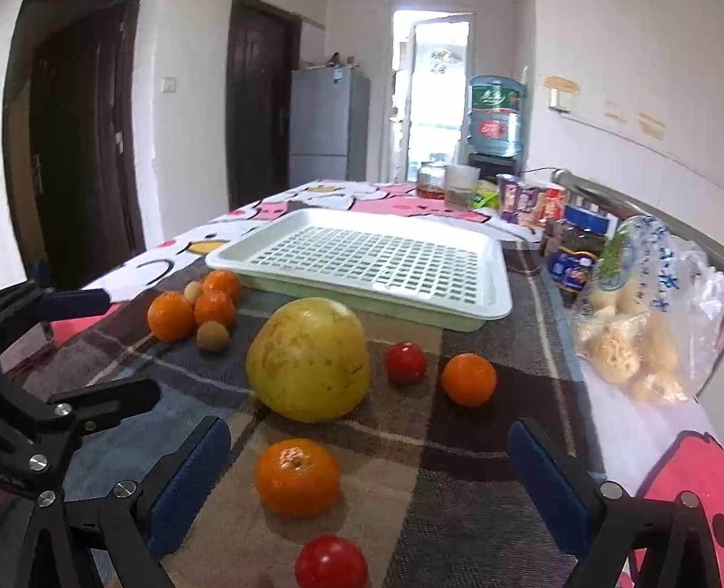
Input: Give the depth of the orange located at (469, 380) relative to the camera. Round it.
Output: 20 centimeters
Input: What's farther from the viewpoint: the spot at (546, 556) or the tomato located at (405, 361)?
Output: the tomato located at (405, 361)
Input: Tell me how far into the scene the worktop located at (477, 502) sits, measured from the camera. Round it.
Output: 14 centimeters
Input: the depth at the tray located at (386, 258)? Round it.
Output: 41 centimeters
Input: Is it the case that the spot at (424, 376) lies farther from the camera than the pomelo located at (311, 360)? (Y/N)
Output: Y
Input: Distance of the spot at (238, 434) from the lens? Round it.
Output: 18 centimeters
